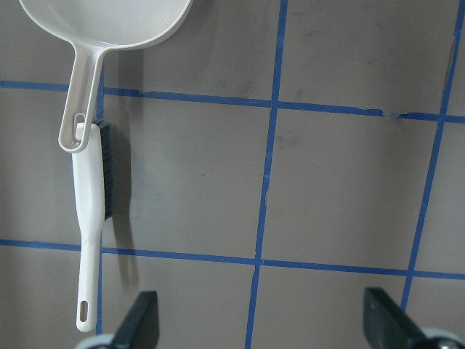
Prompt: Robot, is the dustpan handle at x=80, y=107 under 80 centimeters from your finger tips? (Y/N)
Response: Y

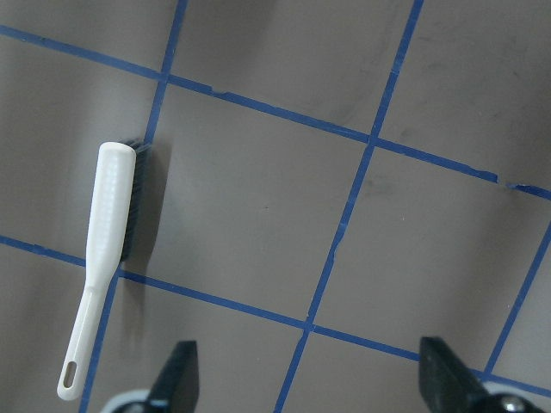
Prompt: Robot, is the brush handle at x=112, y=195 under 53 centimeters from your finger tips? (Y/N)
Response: Y

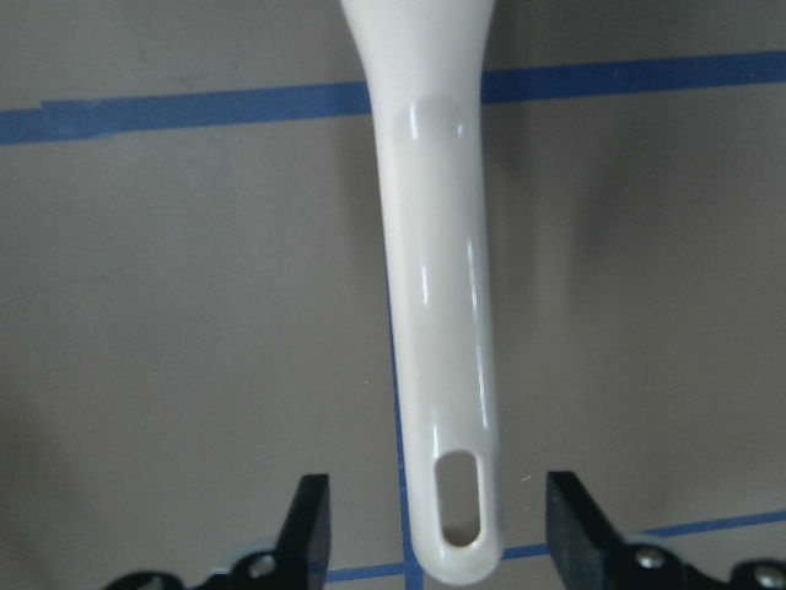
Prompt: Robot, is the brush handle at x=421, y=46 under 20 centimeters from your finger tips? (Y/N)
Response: Y

